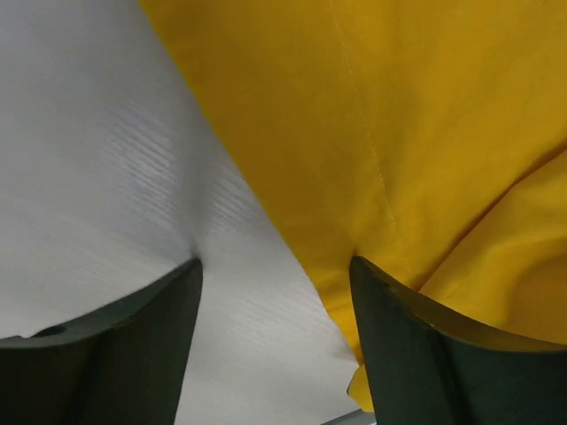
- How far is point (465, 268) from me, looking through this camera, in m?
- approximately 0.139 m
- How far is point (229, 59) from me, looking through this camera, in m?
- approximately 0.096 m
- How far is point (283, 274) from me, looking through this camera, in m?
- approximately 0.155 m
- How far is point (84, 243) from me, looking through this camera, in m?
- approximately 0.138 m
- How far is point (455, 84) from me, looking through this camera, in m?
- approximately 0.105 m
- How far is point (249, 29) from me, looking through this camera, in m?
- approximately 0.092 m
